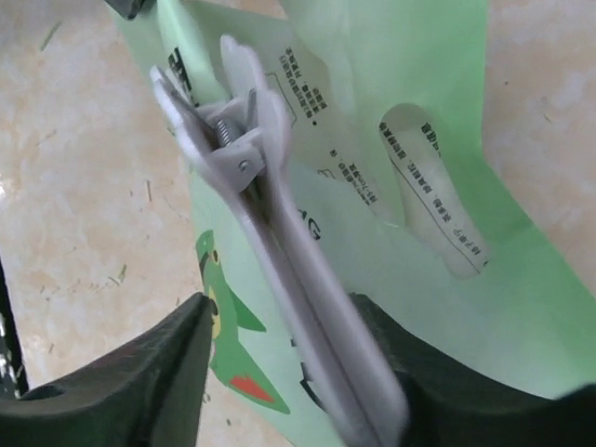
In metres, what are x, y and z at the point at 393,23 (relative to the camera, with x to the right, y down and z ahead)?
(0.034, -0.072, 0.170)

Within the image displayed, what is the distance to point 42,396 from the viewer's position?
0.070m

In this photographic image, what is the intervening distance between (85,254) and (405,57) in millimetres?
267

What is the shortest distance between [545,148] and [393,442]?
271mm

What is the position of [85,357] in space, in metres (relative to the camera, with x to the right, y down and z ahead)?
(-0.152, 0.096, 0.330)

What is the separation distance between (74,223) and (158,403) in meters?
0.293

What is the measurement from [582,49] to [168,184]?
0.940ft

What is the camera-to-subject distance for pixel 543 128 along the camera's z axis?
11.72 inches

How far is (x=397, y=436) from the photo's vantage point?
0.080 meters

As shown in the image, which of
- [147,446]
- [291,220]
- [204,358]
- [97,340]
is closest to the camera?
[147,446]

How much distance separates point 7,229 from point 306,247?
1.098ft

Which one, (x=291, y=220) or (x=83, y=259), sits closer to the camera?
(x=291, y=220)

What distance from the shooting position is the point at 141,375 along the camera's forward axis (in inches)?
3.24

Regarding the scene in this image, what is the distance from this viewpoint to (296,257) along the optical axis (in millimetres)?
97

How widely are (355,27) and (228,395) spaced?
0.243 meters

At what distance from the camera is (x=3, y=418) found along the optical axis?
41mm

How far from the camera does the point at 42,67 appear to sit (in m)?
0.355

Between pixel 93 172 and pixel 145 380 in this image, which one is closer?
pixel 145 380

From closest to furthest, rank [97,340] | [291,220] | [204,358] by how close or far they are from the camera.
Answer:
[291,220], [204,358], [97,340]

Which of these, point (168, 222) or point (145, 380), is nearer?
point (145, 380)

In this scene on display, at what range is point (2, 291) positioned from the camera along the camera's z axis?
344mm

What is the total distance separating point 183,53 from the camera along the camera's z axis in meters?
0.123

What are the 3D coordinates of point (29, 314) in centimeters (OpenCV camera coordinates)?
(-19.8, 6.7, 33.9)
